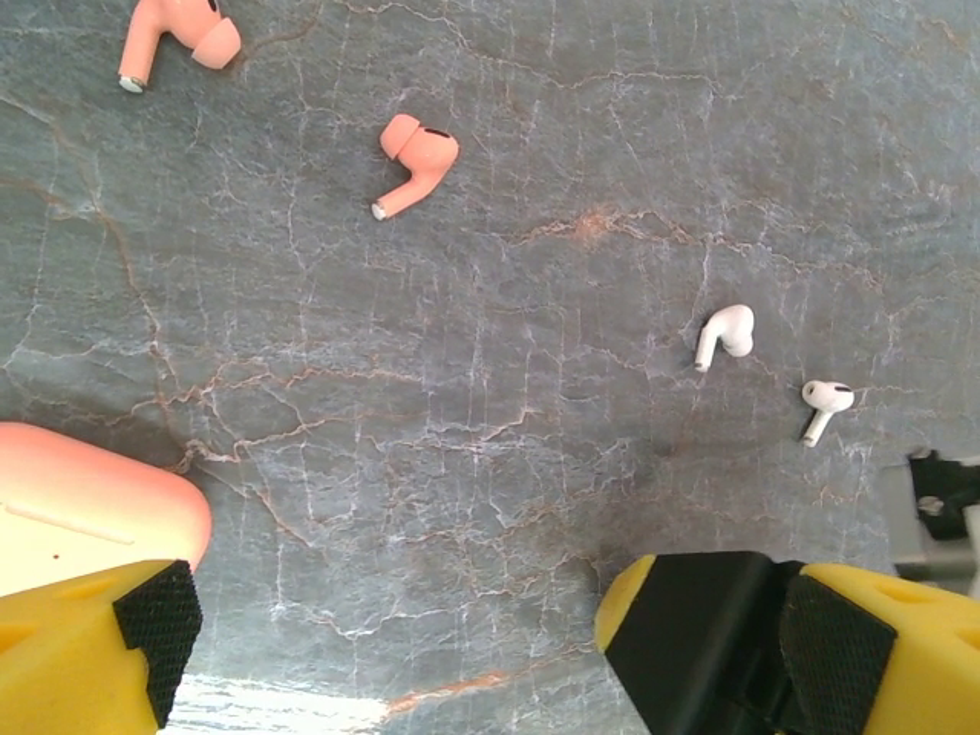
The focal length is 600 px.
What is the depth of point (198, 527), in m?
0.150
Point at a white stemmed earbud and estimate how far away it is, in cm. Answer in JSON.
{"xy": [732, 322], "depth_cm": 24.5}
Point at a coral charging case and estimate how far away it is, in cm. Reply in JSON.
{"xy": [86, 509], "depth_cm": 13.5}
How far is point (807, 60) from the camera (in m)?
0.274
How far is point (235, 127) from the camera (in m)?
0.162
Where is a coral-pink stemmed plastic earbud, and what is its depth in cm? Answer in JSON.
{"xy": [426, 152], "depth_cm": 17.5}
